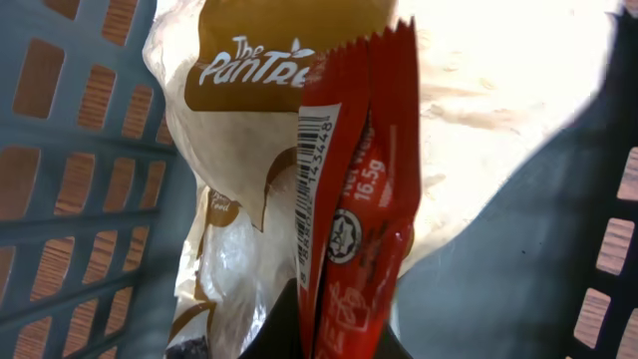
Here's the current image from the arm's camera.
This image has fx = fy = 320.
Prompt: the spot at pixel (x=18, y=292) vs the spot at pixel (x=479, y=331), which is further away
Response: the spot at pixel (x=479, y=331)

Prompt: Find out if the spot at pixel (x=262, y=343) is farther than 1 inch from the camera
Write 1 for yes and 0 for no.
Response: 1

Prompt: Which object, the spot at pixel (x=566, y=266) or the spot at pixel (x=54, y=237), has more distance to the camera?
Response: the spot at pixel (x=566, y=266)

